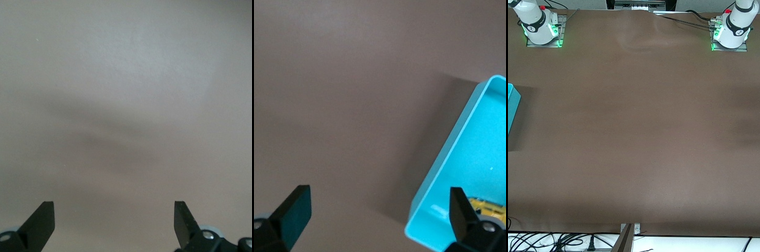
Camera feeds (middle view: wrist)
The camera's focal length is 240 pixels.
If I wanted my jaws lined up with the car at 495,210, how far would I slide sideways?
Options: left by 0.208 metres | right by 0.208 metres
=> right by 0.208 metres
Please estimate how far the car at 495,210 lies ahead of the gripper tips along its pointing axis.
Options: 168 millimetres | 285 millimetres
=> 285 millimetres
